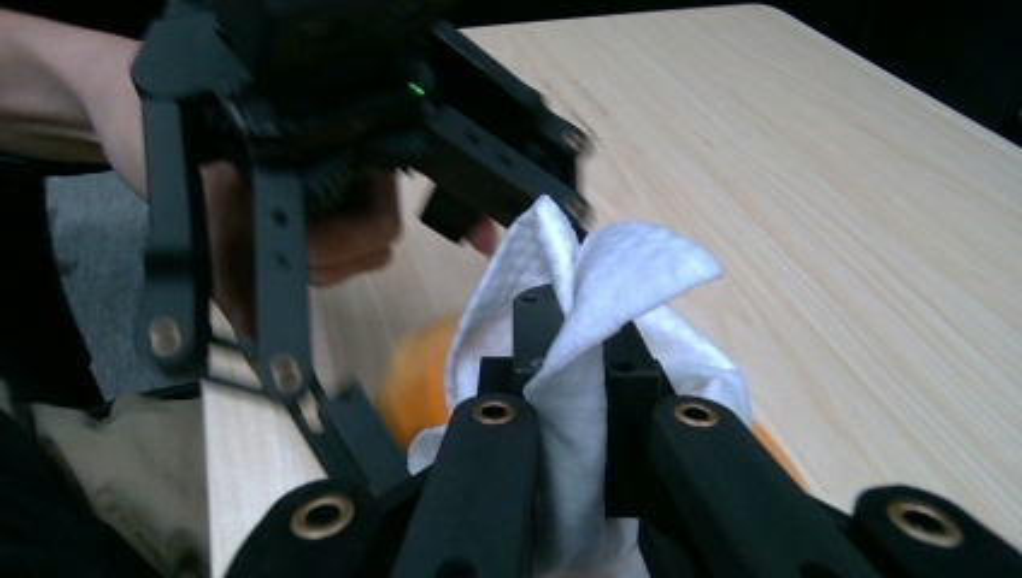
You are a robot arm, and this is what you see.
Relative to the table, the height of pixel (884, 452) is 0 cm.
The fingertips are 12 cm off the table.
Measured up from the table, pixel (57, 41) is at 12 cm.
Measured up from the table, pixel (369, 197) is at 10 cm.
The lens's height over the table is 21 cm.
